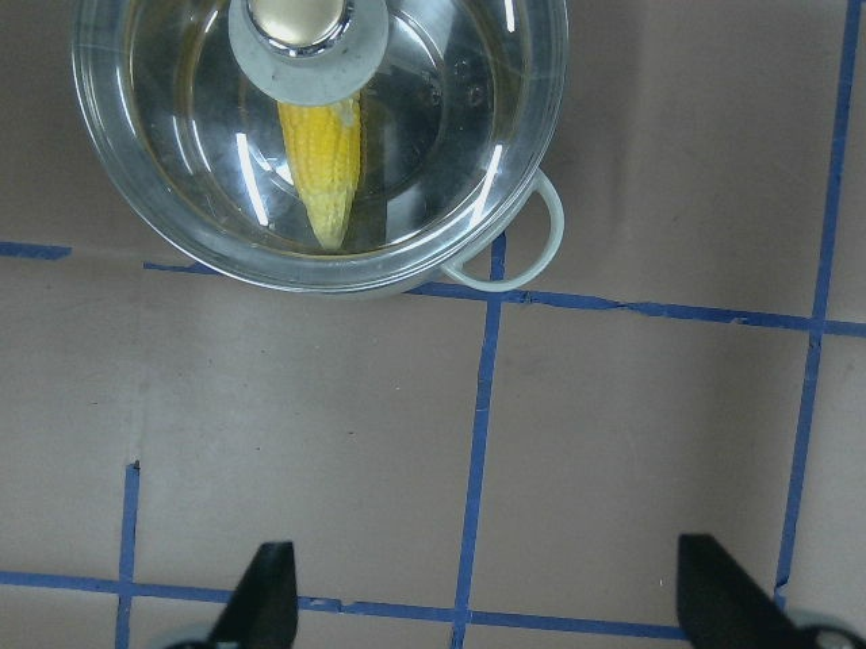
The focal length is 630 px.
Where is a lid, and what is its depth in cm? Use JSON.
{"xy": [245, 176], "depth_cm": 39.4}
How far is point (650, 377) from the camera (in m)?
0.46
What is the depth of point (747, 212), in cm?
45.2
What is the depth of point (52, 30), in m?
0.43
